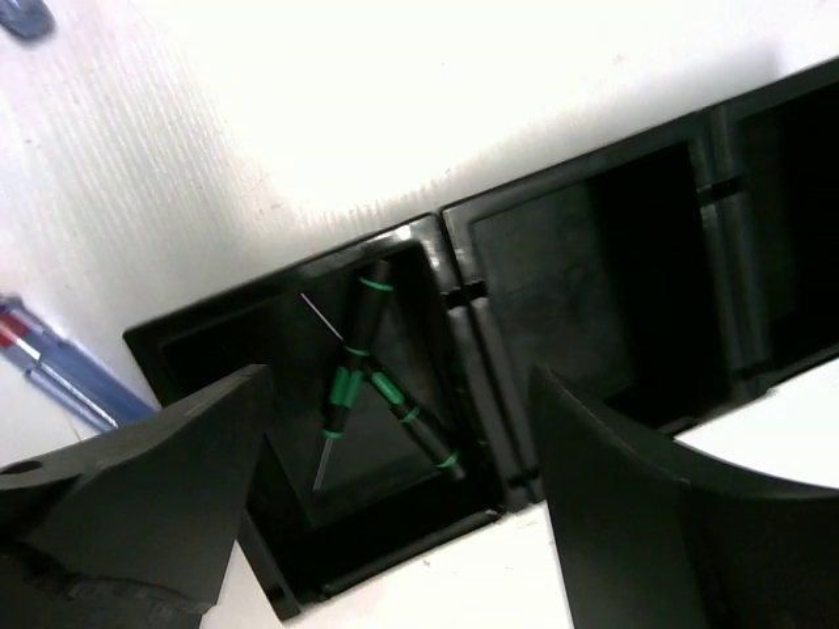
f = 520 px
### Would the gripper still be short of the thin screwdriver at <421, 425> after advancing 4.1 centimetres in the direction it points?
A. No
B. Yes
B. Yes

